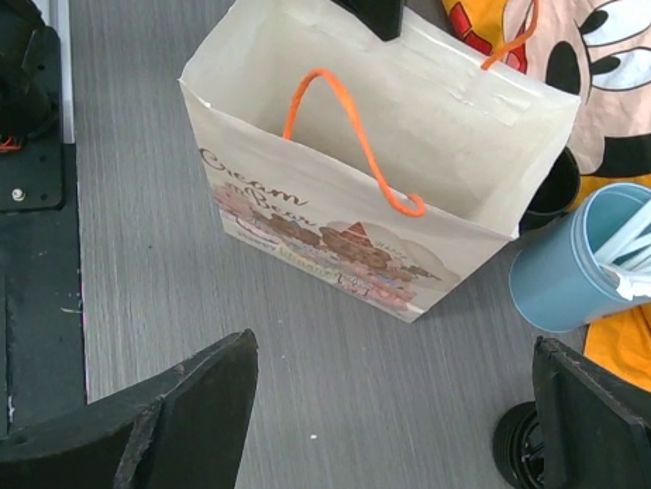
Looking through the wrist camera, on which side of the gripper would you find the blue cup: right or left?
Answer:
right
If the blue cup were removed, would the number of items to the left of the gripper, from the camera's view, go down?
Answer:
no
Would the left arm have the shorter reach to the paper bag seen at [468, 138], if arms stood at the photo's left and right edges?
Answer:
no
